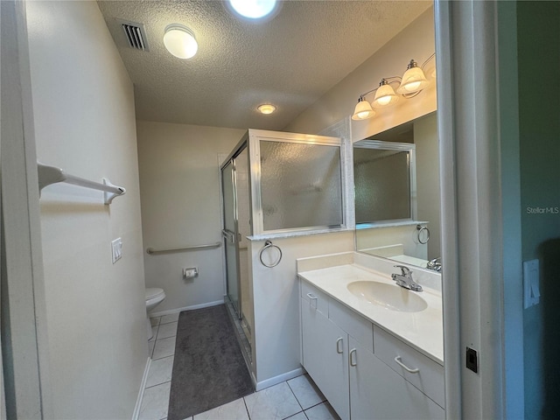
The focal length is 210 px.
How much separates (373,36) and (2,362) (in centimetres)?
209

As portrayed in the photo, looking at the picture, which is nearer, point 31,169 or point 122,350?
point 31,169

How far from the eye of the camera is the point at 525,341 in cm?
52

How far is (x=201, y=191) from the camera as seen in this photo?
2936mm

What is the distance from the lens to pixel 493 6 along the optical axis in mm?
440

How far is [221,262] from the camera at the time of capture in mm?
3053

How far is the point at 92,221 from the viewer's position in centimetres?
96

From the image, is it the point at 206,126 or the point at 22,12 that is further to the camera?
the point at 206,126

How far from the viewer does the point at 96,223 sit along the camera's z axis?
39.4 inches

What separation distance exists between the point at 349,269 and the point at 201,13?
2.02 metres

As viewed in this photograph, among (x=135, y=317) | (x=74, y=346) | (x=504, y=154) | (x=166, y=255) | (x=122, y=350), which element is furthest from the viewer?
(x=166, y=255)

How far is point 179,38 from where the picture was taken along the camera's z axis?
134 cm

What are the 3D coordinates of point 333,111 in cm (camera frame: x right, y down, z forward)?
(53, -96, 205)

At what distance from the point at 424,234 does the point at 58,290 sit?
1.82 m

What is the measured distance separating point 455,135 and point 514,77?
0.18 metres

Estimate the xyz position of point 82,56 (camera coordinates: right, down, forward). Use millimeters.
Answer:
(-898, -699, 958)

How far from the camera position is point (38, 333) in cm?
36

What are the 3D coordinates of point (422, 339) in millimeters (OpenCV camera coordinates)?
(569, 517, 843)

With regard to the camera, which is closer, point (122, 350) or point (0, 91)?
point (0, 91)

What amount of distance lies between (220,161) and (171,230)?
3.78 ft

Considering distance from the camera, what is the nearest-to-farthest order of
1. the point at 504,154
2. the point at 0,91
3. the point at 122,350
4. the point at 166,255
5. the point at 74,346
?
the point at 0,91
the point at 504,154
the point at 74,346
the point at 122,350
the point at 166,255

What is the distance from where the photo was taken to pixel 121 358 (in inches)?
47.2

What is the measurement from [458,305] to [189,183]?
9.69 feet
